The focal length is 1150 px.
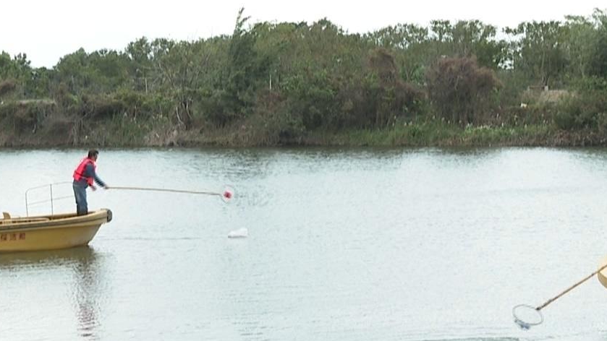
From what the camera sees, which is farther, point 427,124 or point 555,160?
point 427,124

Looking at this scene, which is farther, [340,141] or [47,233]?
[340,141]

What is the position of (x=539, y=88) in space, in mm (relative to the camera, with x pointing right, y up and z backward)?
(14082, 4915, -68807)

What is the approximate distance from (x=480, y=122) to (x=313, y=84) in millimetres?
9560

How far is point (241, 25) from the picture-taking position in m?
68.5

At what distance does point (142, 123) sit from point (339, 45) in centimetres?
1360

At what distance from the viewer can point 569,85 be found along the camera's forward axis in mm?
65694

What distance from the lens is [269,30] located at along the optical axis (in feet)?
239

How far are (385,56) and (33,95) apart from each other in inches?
915

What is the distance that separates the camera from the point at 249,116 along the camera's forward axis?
6623 cm

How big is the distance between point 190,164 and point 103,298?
108ft

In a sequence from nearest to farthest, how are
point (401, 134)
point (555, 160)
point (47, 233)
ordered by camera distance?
point (47, 233) < point (555, 160) < point (401, 134)

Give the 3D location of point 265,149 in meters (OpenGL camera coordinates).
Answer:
(-2.05, 1.17, -62.41)

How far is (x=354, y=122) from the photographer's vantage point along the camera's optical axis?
65239 mm

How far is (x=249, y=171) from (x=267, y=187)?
7.38 meters

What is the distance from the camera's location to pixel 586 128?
198 feet

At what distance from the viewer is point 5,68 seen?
3089 inches

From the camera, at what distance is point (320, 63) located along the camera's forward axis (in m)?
69.1

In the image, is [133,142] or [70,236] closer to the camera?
[70,236]

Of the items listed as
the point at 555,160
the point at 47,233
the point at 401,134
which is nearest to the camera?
the point at 47,233

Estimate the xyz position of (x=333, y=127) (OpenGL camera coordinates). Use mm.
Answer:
(1720, 2454, -65358)

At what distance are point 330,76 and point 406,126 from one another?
18.0 ft

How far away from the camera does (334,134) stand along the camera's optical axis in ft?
213
